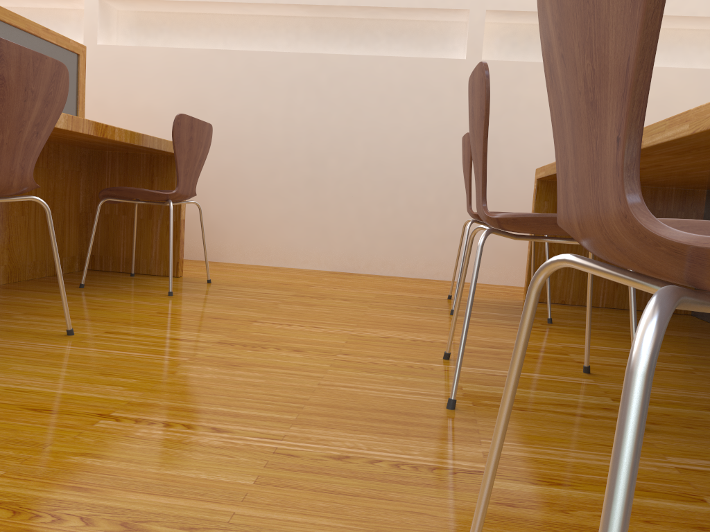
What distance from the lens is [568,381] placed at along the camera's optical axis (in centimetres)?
149

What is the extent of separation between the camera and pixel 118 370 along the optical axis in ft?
4.36

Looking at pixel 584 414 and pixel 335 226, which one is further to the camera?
pixel 335 226

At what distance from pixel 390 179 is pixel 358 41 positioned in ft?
2.83

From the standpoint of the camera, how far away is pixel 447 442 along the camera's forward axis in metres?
1.05

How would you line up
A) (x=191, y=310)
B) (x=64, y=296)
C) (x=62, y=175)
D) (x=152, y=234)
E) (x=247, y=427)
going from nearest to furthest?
1. (x=247, y=427)
2. (x=64, y=296)
3. (x=191, y=310)
4. (x=62, y=175)
5. (x=152, y=234)

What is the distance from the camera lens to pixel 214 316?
1.98 meters

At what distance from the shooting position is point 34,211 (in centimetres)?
247

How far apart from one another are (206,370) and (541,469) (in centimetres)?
76

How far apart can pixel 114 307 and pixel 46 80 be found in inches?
32.7

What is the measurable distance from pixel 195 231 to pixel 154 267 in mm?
787

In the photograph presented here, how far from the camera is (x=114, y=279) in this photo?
8.65 feet

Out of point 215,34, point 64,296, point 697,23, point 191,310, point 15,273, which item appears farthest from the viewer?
point 215,34

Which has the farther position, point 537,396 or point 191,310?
point 191,310

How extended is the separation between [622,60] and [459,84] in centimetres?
316

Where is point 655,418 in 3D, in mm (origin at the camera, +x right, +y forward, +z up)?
(615, 1258, -311)

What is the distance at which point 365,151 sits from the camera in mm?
3428

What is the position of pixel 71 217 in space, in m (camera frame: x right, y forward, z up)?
(-1.26, 2.73, 0.21)

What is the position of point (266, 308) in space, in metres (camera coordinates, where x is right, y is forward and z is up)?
(-0.32, 2.19, -0.15)

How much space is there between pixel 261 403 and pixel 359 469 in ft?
1.06

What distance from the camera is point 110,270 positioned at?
2.87 m

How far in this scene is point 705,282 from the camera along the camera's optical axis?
32cm

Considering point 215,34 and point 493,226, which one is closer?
point 493,226
